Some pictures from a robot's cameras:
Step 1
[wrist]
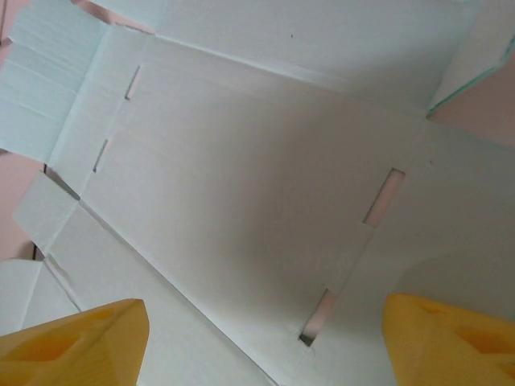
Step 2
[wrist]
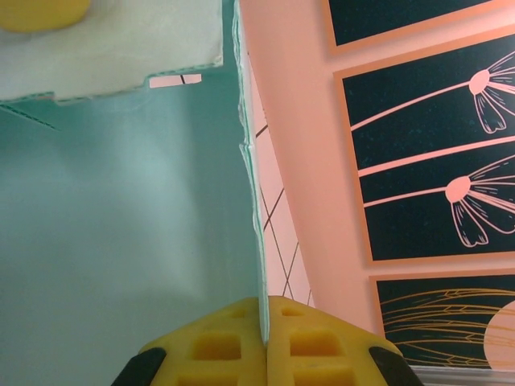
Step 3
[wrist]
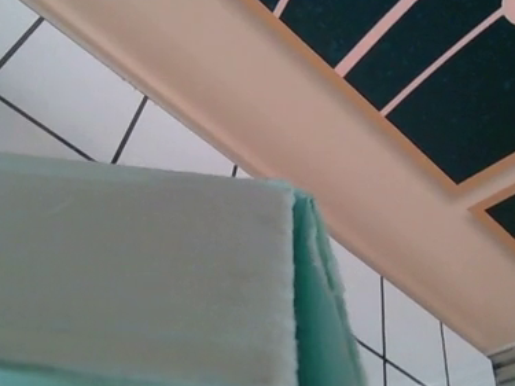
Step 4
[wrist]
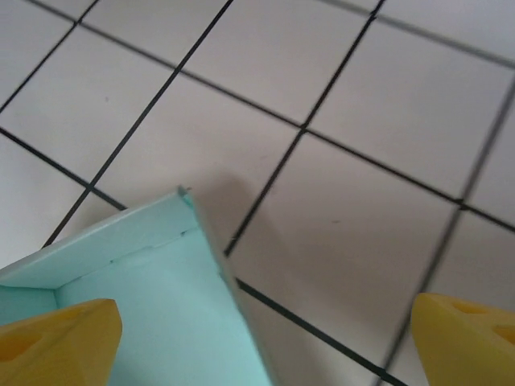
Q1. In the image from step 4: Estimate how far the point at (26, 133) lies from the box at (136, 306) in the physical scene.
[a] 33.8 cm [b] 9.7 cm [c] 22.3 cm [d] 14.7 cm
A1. d

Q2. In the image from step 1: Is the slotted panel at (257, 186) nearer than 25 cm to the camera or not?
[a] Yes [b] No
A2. a

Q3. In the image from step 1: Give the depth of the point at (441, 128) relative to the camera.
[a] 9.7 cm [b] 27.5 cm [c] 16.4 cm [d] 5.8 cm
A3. a

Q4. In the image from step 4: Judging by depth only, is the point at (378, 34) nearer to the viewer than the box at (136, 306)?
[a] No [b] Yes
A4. a

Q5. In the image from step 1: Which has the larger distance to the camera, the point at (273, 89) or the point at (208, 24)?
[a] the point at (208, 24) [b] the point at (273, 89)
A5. a

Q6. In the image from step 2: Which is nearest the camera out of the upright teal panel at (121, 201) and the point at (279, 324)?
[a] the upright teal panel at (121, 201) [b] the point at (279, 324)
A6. b

